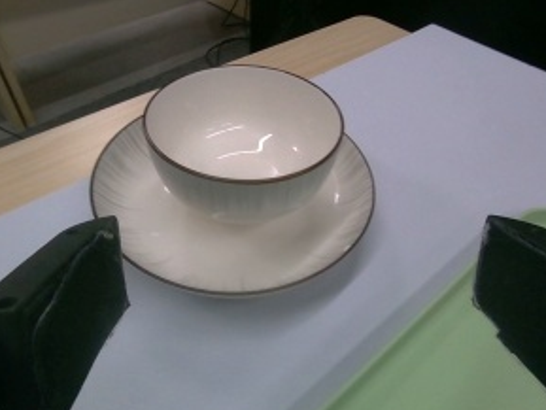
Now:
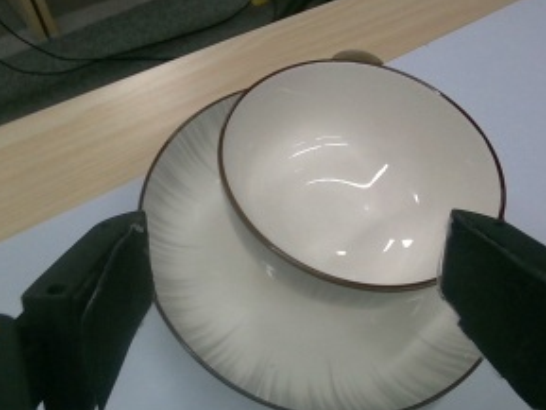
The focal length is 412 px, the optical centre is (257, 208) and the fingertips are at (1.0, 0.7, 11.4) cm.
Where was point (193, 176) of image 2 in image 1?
[136, 162]
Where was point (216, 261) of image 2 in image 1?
[157, 219]
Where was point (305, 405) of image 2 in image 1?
[236, 288]
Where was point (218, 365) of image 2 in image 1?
[159, 270]
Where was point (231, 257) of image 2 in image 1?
[169, 216]
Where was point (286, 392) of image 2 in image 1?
[219, 282]
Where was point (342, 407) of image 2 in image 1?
[267, 286]
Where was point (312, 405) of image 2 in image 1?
[242, 287]
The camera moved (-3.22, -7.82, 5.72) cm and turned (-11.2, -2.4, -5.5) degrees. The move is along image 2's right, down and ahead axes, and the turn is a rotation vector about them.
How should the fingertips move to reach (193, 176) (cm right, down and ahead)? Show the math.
In image 1: (136, 162)
Lens distortion: small
Corrected for the turn = (136, 162) rotated by (11.2, 2.4, 5.5) degrees = (159, 67)
Disparity in y = 67 - 176 = -109 px
Pixels from centre = 67 - 208 = -141 px
Depth = (focal length * move down - pixels from centre * move ahead) / disparity = (412 * (-7.82) - (-141) * 5.72) / (-109) = (-3221.84 - (-806.52)) / (-109) = -2415.32 / (-109) = 22.2 cm
Right of the camera = (x - centre x) * depth / focal length = (193 - 257) * 22.2 / 412 = -3.4 cm
Down from the camera = (y - centre y) * depth / focal length = (176 - 208) * 22.2 / 412 = -1.7 cm
Offset = (right, down, depth) - fingertips = (-3.4, -1.7, 22.2) - (1.0, 0.7, 11.4) = (-4.4, -2.4, 10.8) cm
Would the fingertips close on that exact spot? no
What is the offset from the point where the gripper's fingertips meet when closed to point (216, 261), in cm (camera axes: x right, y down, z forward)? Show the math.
In image 1: (157, 219)
Lens distortion: small
Corrected for the turn = (157, 219) rotated by (11.2, 2.4, 5.5) degrees = (177, 129)
Disparity in y = 129 - 261 = -132 px
Pixels from centre = 129 - 208 = -79 px
Depth = (focal length * move down - pixels from centre * move ahead) / disparity = (412 * (-7.82) - (-79) * 5.72) / (-132) = (-3221.84 - (-451.88)) / (-132) = -2769.96 / (-132) = 21.0 cm
Right of the camera = (x - centre x) * depth / focal length = (216 - 257) * 21.0 / 412 = -2.1 cm
Down from the camera = (y - centre y) * depth / focal length = (261 - 208) * 21.0 / 412 = 2.7 cm
Offset = (right, down, depth) - fingertips = (-2.1, 2.7, 21.0) - (1.0, 0.7, 11.4) = (-3.1, 2.0, 9.6) cm
Would the fingertips close on that exact spot? no
